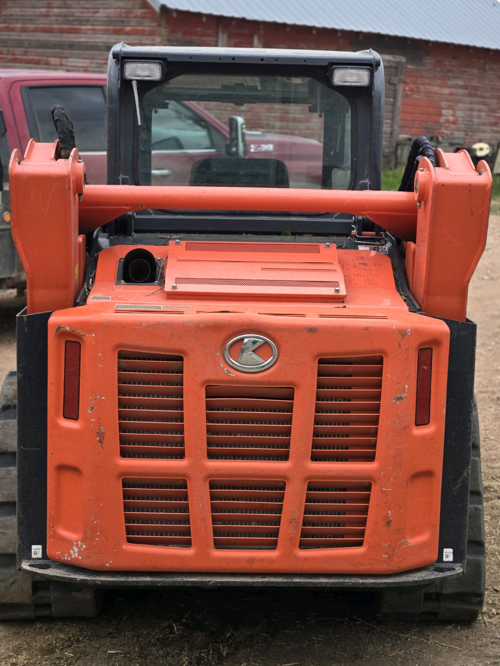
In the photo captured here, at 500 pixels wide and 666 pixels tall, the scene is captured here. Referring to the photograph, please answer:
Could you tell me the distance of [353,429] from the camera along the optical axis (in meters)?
2.88

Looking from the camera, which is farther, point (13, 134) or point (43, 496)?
point (13, 134)

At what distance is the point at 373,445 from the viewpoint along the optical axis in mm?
2898

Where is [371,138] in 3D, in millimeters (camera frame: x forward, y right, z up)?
(3910, 550, 884)

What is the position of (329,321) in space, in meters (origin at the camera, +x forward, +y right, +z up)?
(2.79, 0.26, 0.04)

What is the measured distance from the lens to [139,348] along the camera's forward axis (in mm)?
2777

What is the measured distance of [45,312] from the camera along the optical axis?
9.59 ft

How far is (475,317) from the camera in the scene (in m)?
9.32

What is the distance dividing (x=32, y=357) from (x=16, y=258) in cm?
478

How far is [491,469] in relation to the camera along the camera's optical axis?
208 inches

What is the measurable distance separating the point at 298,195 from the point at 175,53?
116cm

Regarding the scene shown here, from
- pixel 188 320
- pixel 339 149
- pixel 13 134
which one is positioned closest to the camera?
pixel 188 320

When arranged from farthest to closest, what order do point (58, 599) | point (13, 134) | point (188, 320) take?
point (13, 134) → point (58, 599) → point (188, 320)

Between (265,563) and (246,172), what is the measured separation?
1.92 meters

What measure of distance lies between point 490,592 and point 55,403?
2.10 meters

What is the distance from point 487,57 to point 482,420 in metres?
19.7

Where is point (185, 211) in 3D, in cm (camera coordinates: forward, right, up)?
(387, -29, 55)

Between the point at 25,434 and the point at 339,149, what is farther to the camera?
the point at 339,149

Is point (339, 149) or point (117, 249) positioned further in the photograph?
point (339, 149)

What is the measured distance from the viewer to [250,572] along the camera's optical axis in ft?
9.71

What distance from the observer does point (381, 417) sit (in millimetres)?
2846

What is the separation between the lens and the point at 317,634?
11.1 ft

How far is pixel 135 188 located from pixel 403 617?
1980mm
